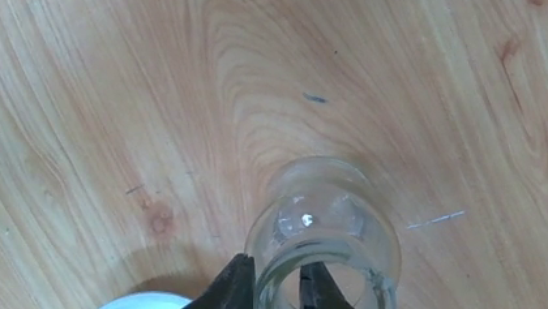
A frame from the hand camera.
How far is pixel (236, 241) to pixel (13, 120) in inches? The real-world distance between pixel (236, 241) and pixel (13, 120) is approximately 3.7 in.
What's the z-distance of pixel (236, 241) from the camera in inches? Relative to the camera, pixel (236, 241) sits at a depth of 8.5 in.
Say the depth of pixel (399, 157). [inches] The estimated depth of pixel (399, 157) from the camera is 8.1 in.
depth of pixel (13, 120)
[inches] Relative to the camera, pixel (13, 120) sits at a depth of 8.4 in.
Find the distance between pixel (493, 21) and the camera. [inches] The estimated depth of pixel (493, 21) from the camera is 7.6 in.
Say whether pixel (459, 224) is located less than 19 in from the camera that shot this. yes
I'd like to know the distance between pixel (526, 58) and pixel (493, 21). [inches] Measured in 3D, the distance from pixel (526, 58) to pixel (493, 21) is 0.7 in.
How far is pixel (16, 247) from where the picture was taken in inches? The camera's distance to pixel (16, 247) comes out to 8.7 in.
